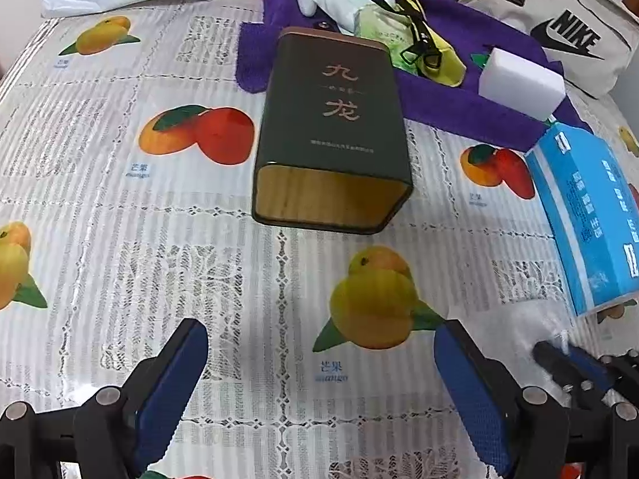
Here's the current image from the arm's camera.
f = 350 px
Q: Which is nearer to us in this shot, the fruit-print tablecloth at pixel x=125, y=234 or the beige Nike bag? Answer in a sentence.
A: The fruit-print tablecloth is closer to the camera.
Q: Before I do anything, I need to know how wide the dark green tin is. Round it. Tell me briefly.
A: Around 8 cm across.
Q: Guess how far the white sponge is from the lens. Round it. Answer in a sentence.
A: I'd say 27 cm.
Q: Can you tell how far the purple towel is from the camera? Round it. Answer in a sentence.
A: It's 25 cm away.
